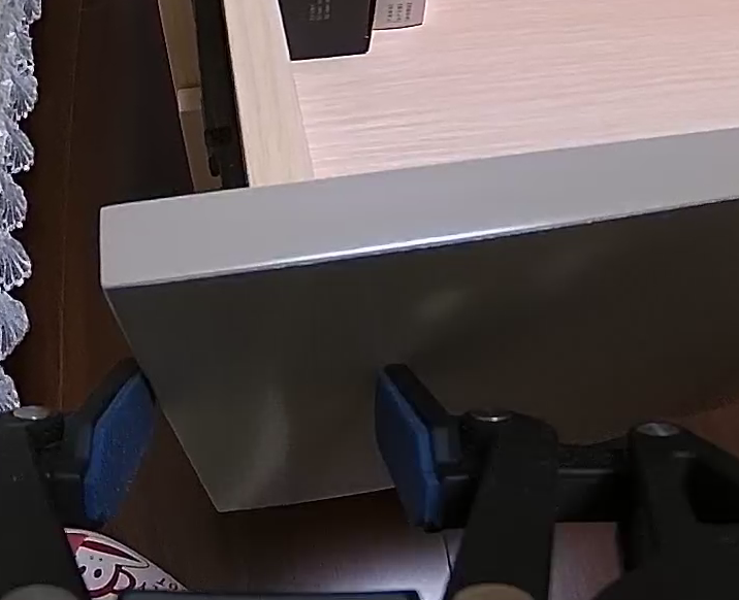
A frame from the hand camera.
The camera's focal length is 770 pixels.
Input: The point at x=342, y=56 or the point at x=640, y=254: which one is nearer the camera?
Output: The point at x=640, y=254
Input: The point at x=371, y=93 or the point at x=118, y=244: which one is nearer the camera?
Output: The point at x=118, y=244
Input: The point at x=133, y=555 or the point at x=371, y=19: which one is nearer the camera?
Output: The point at x=371, y=19
